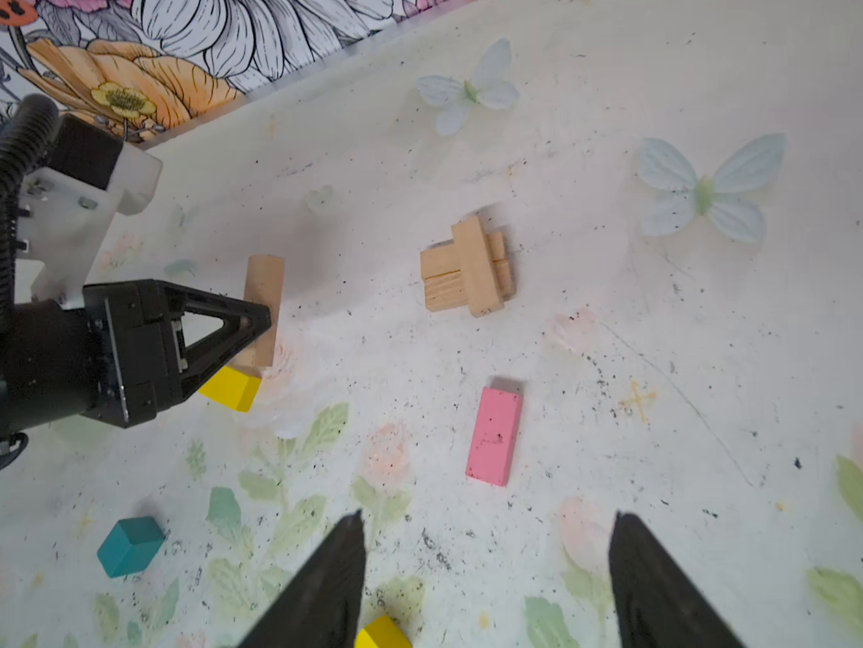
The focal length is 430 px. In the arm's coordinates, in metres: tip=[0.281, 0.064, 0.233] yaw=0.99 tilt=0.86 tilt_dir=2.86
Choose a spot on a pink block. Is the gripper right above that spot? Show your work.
Pink block: pixel (492, 447)
Going straight down, the gripper lands at: (590, 480)
Gap right in the picture ≈ -0.064 m
Gap up in the picture ≈ 0.021 m
Picture right, in the arm's axes = (cos(yaw), sin(yaw)) = (cos(0.99), sin(0.99)) = (0.549, 0.836)
Picture up, in the arm's axes = (-sin(yaw), cos(yaw)) = (-0.836, 0.549)
Move = gap right · picture right + gap up · picture up = -0.064 · (0.549, 0.836) + 0.021 · (-0.836, 0.549) = (-0.053, -0.042) m
New position = tip + move = (0.281, 0.064) + (-0.053, -0.042) = (0.228, 0.022) m
Length of the move = √((-0.053)² + (-0.042)²) = 0.068 m
Lined up (within 0.02 m)? 0.068 ≥ 0.02, so no
